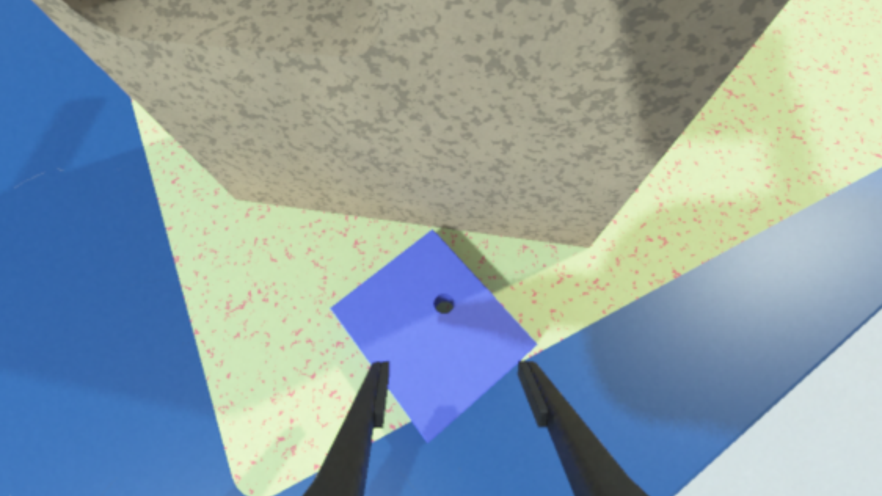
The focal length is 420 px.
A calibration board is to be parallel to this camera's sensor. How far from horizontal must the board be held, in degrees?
21°
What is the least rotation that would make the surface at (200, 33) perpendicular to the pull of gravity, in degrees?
0°
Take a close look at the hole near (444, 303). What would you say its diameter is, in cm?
0.8 cm
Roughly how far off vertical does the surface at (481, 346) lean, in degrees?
90°
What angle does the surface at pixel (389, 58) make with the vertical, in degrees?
0°
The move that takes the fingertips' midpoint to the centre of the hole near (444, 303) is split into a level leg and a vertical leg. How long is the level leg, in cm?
2.6 cm
